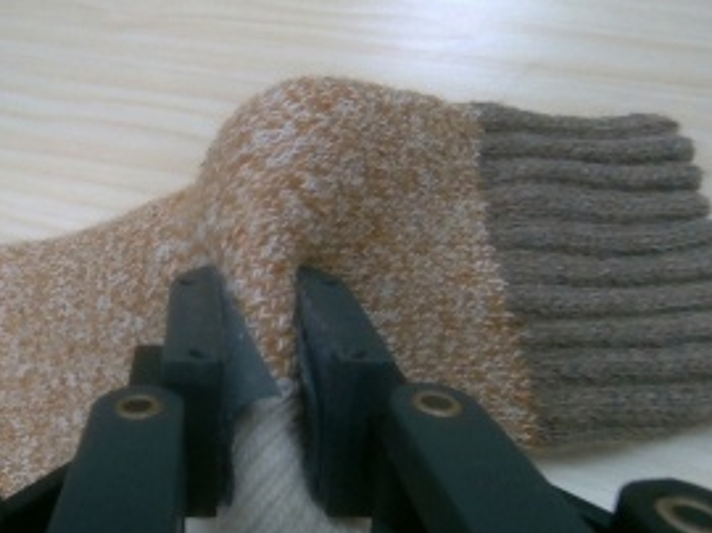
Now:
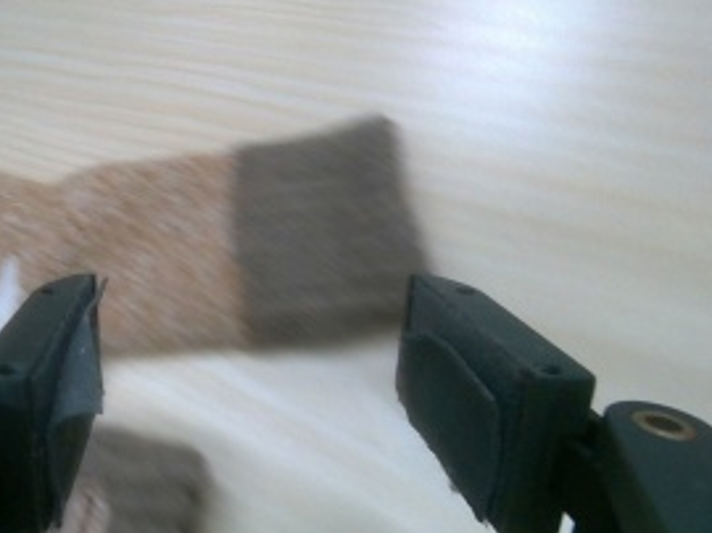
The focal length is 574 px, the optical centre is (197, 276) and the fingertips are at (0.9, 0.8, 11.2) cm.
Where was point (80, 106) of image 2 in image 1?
[32, 159]
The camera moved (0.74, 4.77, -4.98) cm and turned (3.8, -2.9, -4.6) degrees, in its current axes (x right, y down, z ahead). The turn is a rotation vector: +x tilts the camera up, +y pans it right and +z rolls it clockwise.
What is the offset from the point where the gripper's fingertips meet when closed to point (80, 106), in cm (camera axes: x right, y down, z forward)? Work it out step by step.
Match in image 1: (32, 159)
Lens distortion: small
Without the rotation = (32, 159) rotated by (-3.8, 2.9, 4.6) degrees = (73, 188)
Parallax in y = 188 - 106 = 82 px
Pixels from centre = 188 - 276 = -88 px
Depth = (focal length * move down - pixels from centre * move ahead) / parallax = (574 * 4.77 - (-88) * (-4.98)) / 82 = (2737.98 - 438.24) / 82 = 2299.74 / 82 = 28.0 cm
Right of the camera = (x - centre x) * depth / focal length = (80 - 197) * 28.0 / 574 = -5.7 cm
Down from the camera = (y - centre y) * depth / focal length = (106 - 276) * 28.0 / 574 = -8.3 cm
Offset = (right, down, depth) - fingertips = (-5.7, -8.3, 28.0) - (0.9, 0.8, 11.2) = (-6.6, -9.1, 16.8) cm
If I closed now, would that point be between the fingertips? no
